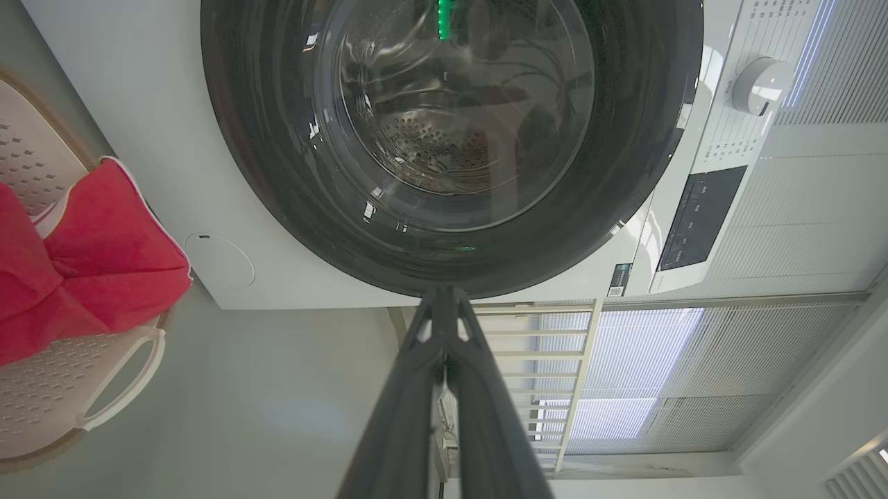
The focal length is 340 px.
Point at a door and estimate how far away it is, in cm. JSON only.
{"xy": [451, 236], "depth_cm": 41.7}
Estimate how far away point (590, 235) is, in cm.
38.2
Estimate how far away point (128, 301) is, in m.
0.290
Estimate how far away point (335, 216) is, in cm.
39.5
